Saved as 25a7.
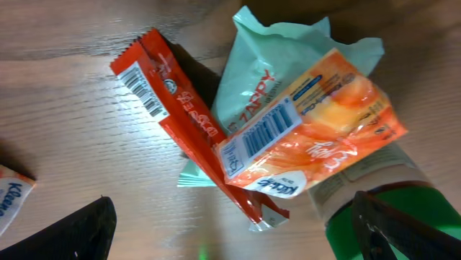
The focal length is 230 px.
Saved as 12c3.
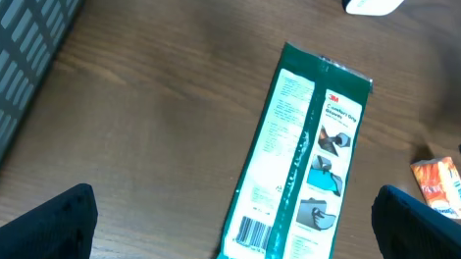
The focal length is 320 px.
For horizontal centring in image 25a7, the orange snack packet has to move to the left.
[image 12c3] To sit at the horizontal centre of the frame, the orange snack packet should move left.
